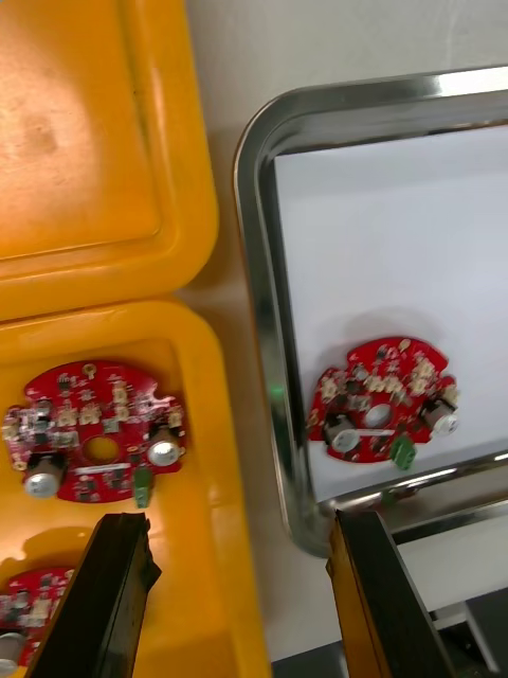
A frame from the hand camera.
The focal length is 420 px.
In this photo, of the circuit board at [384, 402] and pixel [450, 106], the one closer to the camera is pixel [450, 106].
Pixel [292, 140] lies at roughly 20 centimeters from the camera.
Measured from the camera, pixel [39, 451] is 22 centimeters away.
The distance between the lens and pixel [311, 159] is 22 centimeters.
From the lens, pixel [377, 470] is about 27 centimeters away.
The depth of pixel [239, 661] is 21 centimeters.
